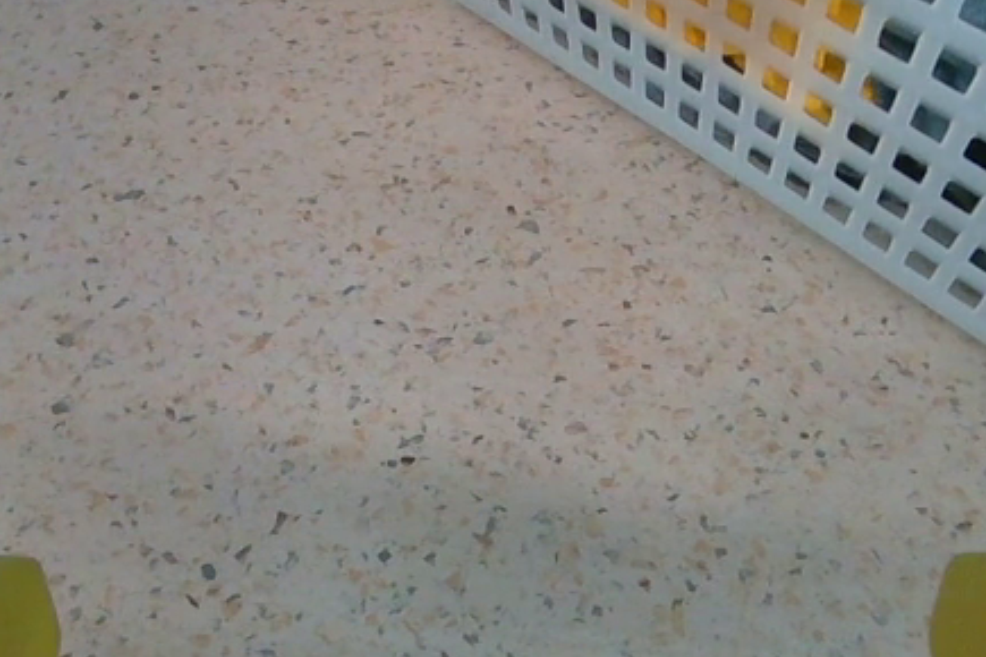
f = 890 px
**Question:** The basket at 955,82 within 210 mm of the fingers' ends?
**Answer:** Yes

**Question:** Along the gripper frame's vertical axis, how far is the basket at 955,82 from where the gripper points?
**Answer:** 35 mm up

